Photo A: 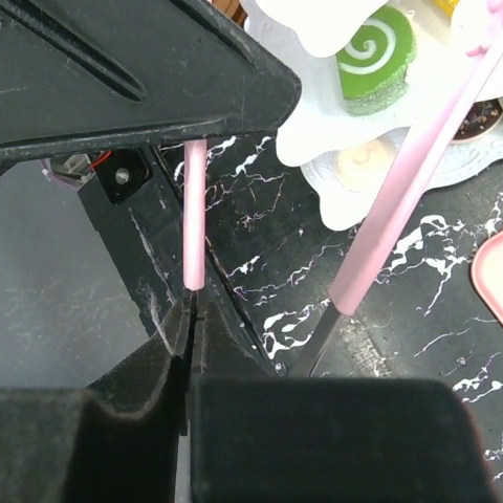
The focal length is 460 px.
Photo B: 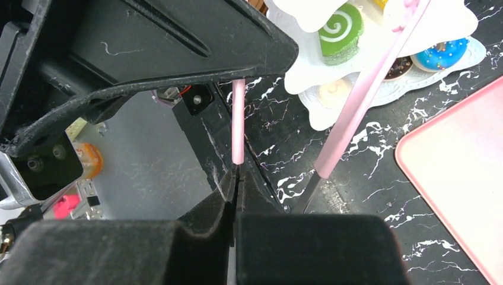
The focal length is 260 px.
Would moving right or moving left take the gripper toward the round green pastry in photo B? right
